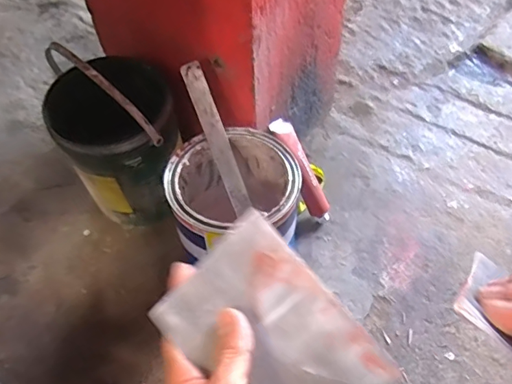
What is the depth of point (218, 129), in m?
0.602
